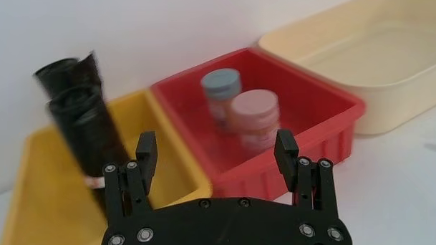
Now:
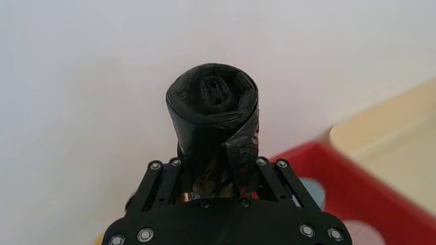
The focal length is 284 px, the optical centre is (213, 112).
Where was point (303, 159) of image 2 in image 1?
[235, 64]
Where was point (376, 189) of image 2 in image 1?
[289, 72]
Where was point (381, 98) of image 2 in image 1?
[314, 10]
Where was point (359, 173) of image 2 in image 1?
[277, 63]
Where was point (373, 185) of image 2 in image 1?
[287, 69]
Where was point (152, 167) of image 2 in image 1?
on the gripper
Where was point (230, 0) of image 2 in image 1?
out of view
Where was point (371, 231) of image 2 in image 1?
[269, 93]
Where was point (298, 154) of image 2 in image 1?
[229, 58]
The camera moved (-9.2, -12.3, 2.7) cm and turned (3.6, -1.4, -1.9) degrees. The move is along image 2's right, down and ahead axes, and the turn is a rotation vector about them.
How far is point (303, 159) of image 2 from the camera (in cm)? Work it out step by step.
In image 1: (235, 64)
Lens distortion: small
With the camera's turn undone = (235, 64) rotated by (-3.6, 1.4, 1.9) degrees = (243, 83)
Disparity in y = 83 - 159 = -76 px
Pixels from centre = 83 - 112 = -29 px
Depth = (focal length * move down - pixels from centre * move ahead) / disparity = (284 * (-12.3) - (-29) * 2.7) / (-76) = (-3493.2 - (-78.3)) / (-76) = -3414.9 / (-76) = 44.9 cm
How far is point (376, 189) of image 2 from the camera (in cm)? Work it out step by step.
In image 1: (289, 72)
Lens distortion: small
With the camera's turn undone = (289, 72) rotated by (-3.6, 1.4, 1.9) degrees = (297, 92)
Disparity in y = 92 - 189 = -97 px
Pixels from centre = 92 - 112 = -20 px
Depth = (focal length * move down - pixels from centre * move ahead) / disparity = (284 * (-12.3) - (-20) * 2.7) / (-97) = (-3493.2 - (-54)) / (-97) = -3439.2 / (-97) = 35.5 cm
